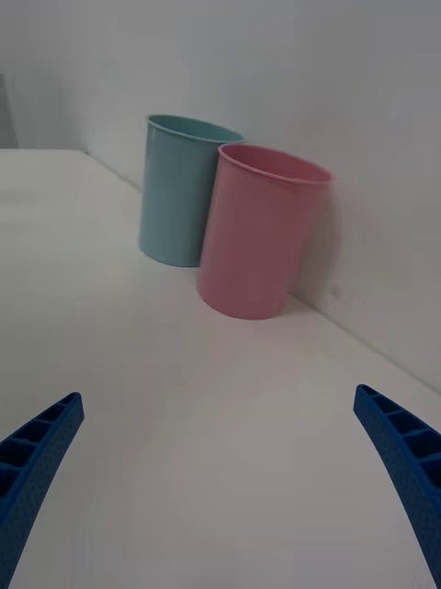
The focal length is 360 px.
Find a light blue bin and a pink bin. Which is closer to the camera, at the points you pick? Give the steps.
Light blue bin: pixel (179, 195), depth ≈ 57.7 cm
Pink bin: pixel (260, 233), depth ≈ 49.1 cm
Comparison: 49.1 < 57.7
Answer: pink bin
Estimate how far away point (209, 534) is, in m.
0.303
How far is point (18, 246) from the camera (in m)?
0.600
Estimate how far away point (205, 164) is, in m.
0.549
